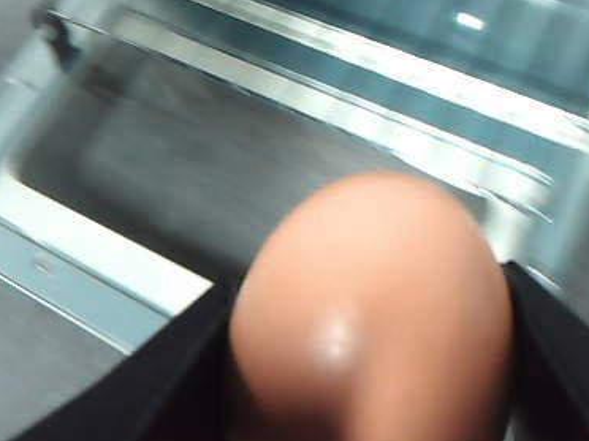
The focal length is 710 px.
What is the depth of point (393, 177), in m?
0.11
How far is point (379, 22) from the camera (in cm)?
38.9
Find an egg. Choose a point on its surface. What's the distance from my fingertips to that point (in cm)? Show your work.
Where the fingertips would meet: pixel (369, 292), depth ≈ 12.3 cm
Egg: pixel (371, 327), depth ≈ 9.1 cm
Ahead = object depth − fingertip depth = 9.1 − 12.3 = -3.2 cm
Right of the fingertips ≈ 0.0 cm
Down from the fingertips ≈ -0.3 cm
Distance = √(ahead² + right² + down²) = √((-3.2)² + 0.0² + (-0.3)²) = 3.2 cm
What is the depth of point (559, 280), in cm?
32.9
